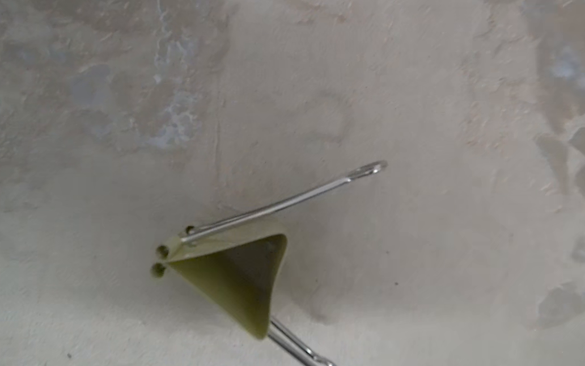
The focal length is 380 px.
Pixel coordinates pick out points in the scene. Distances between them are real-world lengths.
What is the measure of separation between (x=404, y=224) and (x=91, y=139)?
115mm

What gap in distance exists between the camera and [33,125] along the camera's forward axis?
0.134 meters

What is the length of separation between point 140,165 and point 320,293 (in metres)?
0.076

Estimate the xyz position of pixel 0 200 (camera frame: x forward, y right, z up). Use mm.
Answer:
(133, -98, -6)

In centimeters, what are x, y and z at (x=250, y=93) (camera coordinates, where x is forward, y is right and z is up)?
(13.8, -1.5, 3.0)

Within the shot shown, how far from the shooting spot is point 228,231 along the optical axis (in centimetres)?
13.5

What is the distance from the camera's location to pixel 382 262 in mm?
139

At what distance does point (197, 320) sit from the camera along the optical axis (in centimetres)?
13.5

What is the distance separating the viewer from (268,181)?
0.138 m

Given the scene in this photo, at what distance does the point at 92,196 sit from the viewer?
0.135 metres

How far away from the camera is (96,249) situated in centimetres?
13.4

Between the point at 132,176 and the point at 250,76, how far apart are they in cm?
5.3

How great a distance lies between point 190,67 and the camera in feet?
0.450

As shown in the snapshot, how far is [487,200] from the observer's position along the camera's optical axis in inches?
5.61

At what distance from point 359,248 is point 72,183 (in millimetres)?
102

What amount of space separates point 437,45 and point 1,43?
155mm

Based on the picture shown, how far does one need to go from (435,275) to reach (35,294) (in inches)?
5.51

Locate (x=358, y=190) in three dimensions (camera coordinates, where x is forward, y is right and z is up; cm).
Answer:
(14.0, 2.4, -0.3)
